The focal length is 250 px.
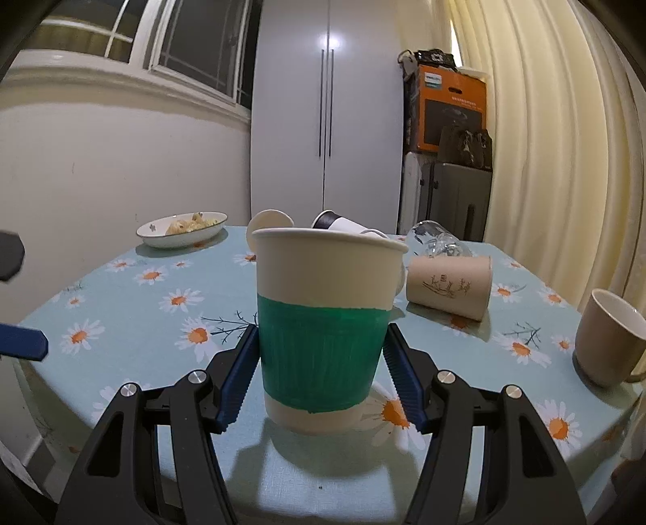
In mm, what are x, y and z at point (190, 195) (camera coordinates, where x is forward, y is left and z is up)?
(992, 595, 336)

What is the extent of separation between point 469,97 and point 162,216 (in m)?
1.66

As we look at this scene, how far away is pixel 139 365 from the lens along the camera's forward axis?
151 mm

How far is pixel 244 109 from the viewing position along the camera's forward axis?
135.0 centimetres

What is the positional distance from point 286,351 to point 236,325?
142 millimetres

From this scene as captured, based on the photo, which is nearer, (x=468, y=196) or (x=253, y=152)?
(x=468, y=196)

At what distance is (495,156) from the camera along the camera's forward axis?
911 millimetres

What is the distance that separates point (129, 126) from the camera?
1.735ft

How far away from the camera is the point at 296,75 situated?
1.28 metres

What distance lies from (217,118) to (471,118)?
1409 millimetres

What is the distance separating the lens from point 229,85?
1133 mm

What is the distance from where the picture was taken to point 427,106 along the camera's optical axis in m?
1.05

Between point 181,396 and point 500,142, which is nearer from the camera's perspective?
point 181,396

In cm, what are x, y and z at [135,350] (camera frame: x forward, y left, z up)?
(16.5, 16.3, -7.2)

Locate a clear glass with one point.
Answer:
[438, 244]

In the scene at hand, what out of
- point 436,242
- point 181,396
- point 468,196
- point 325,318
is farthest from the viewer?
point 468,196

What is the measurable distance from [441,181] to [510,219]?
39.0 cm

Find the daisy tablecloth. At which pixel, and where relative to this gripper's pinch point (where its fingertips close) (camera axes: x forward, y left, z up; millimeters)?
(133, 323), offset (70, 194, -21)

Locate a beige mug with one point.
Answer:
(610, 339)

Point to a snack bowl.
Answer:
(182, 228)

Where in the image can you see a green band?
(323,335)

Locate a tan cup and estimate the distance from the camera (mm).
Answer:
(448, 285), 214 mm

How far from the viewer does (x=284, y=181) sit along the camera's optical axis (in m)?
1.57
